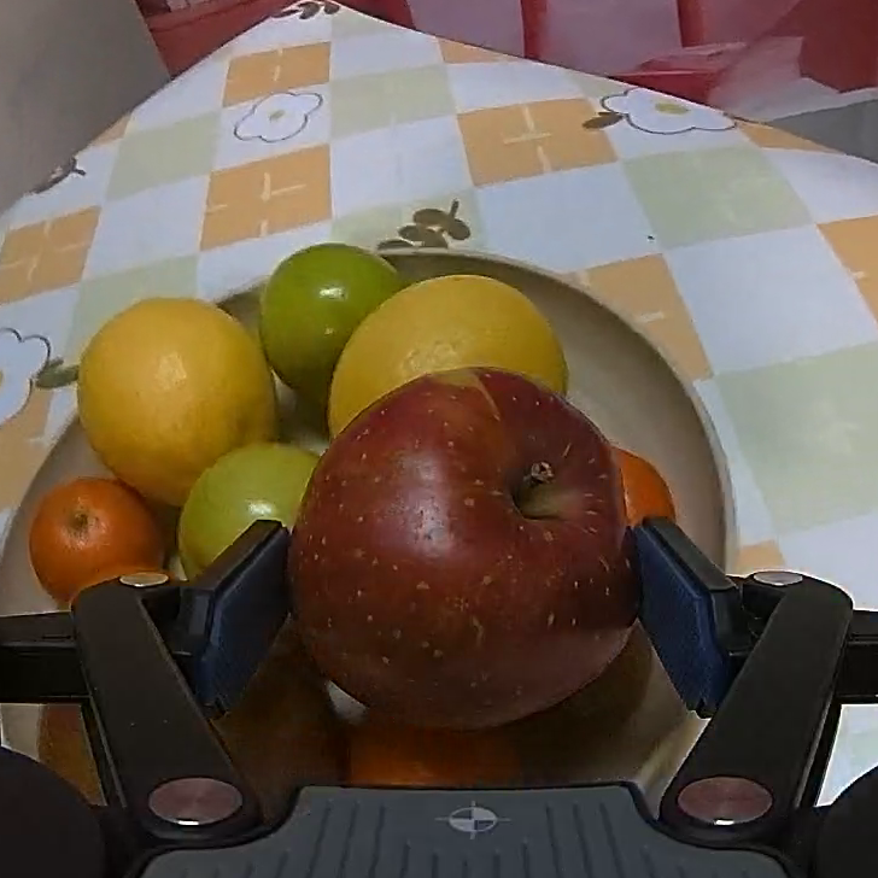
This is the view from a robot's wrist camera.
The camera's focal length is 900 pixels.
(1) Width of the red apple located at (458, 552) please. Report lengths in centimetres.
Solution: 5.0 cm
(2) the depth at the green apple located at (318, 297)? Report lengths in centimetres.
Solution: 24.4 cm
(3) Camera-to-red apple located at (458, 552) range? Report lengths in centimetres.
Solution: 11.8 cm
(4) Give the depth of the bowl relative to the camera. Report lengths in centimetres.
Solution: 15.8 cm
